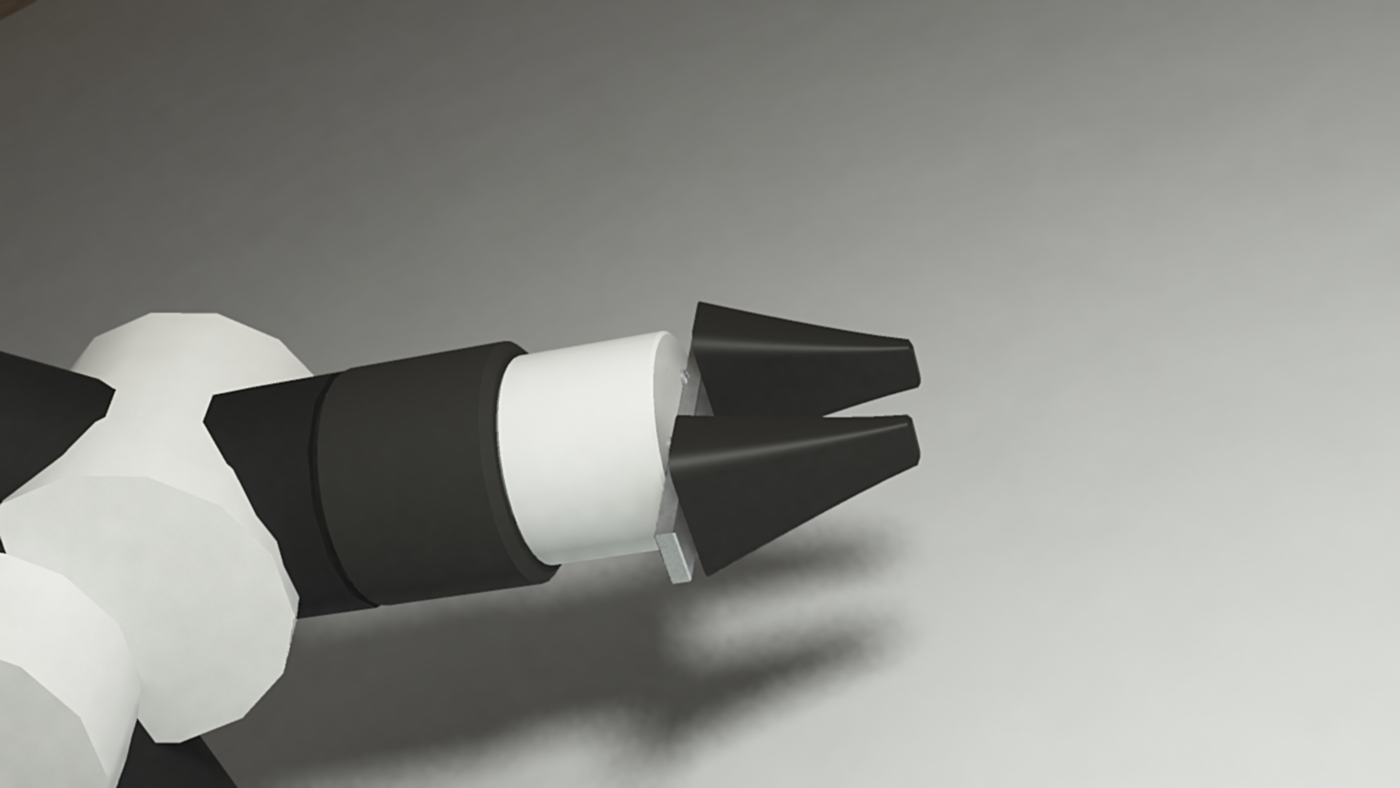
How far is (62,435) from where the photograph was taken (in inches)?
20.45

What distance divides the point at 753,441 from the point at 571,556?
7.3cm

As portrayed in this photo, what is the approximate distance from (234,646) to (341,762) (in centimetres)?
18.4

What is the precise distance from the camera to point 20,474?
509 millimetres

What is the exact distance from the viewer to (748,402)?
54.0cm

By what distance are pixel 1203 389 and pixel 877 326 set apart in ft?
0.60

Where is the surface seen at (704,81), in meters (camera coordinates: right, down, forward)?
(0.003, -0.212, 1.208)

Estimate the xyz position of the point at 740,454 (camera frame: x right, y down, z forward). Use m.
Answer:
(0.011, 0.017, 0.487)

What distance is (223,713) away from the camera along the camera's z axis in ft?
1.78

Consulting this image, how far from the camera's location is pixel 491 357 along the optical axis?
1.723 ft

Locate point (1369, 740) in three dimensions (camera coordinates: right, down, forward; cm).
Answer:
(18.9, 9.8, 50.3)

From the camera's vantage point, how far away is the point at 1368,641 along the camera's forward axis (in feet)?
1.75

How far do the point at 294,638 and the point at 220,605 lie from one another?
0.28 m

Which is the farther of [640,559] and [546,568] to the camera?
[640,559]

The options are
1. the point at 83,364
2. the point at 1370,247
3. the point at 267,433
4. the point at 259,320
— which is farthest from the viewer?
the point at 259,320

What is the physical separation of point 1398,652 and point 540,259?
0.63 m

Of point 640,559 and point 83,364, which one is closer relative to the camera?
point 83,364

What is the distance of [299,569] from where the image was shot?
0.53 metres

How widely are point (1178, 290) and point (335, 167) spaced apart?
0.82m

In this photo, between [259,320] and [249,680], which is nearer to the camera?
[249,680]

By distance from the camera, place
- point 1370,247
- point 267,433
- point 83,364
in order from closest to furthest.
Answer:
point 267,433
point 83,364
point 1370,247

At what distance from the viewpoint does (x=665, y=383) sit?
1.699 feet

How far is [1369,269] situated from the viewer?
698mm
